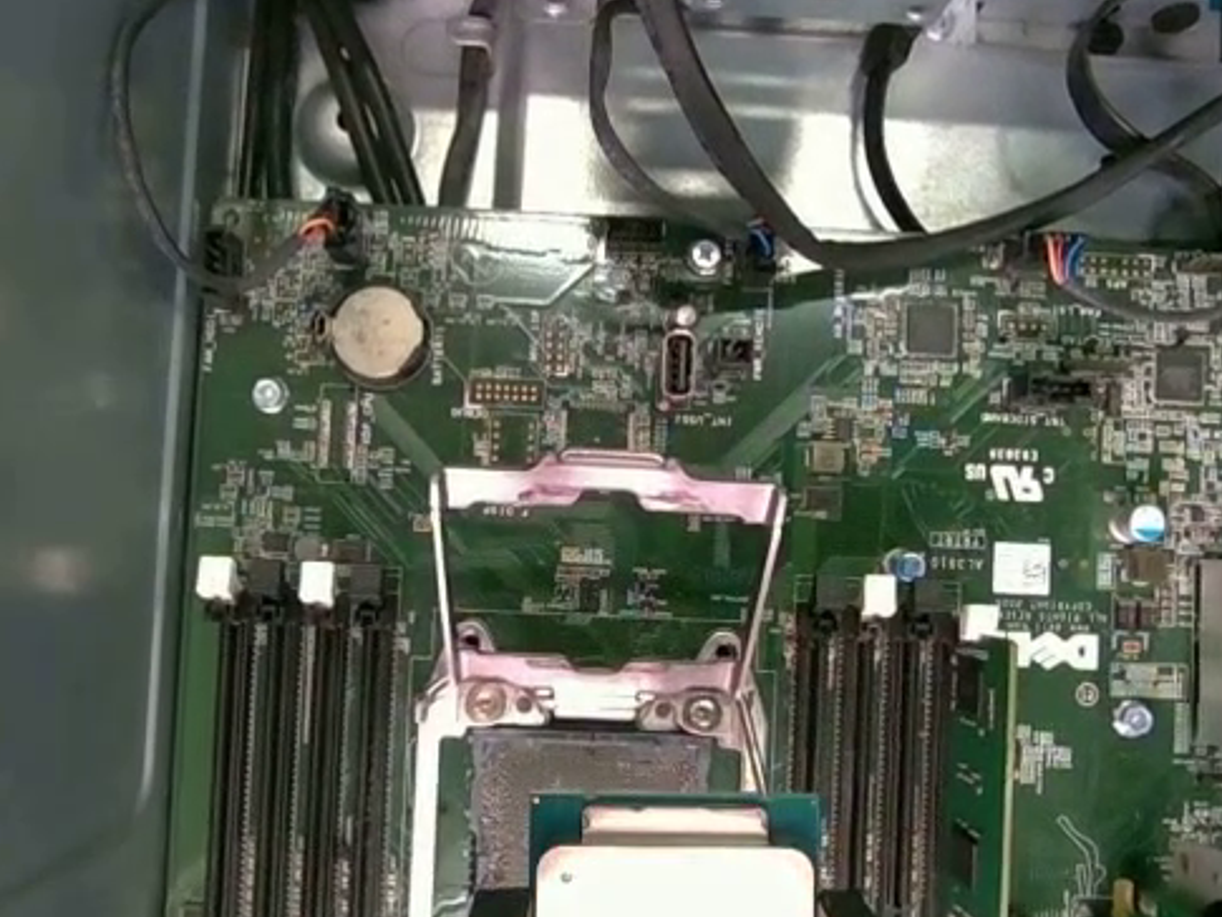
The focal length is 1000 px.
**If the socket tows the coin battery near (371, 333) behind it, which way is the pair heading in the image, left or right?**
right

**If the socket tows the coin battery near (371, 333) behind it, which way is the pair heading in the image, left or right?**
right

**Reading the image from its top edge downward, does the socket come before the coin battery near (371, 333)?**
no

